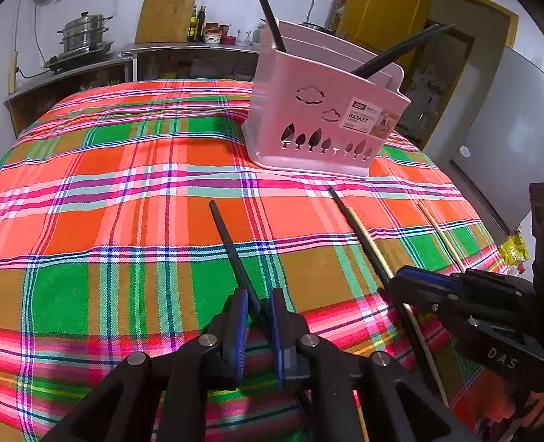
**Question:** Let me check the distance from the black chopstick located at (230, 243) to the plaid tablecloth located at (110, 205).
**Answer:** 95 mm

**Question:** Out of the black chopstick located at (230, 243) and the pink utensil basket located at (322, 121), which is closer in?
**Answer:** Should be the black chopstick.

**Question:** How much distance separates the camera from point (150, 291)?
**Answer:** The camera is 111 mm from point (150, 291).

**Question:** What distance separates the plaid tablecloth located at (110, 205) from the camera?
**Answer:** Depth: 139 mm.

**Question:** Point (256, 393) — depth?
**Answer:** It's about 91 mm away.

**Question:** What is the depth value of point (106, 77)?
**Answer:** I'd estimate 750 mm.

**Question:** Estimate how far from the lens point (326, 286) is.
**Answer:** Point (326, 286) sits about 144 mm away.

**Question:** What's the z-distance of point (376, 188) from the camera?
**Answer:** 245 mm, roughly.

